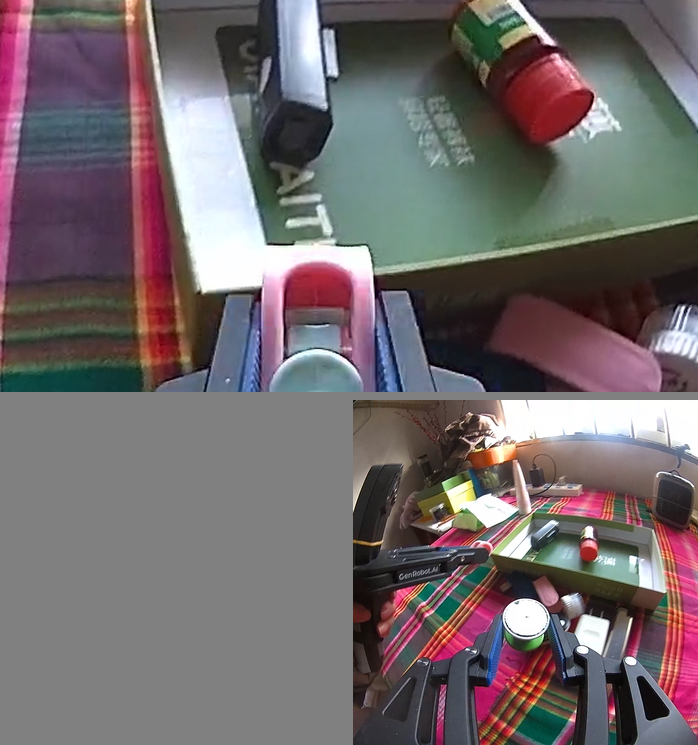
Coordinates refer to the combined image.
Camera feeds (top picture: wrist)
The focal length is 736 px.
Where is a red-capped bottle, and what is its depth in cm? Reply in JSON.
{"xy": [522, 62], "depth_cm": 24.7}
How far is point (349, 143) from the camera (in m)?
0.239
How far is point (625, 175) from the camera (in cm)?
25.0
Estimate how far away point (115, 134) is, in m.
0.229
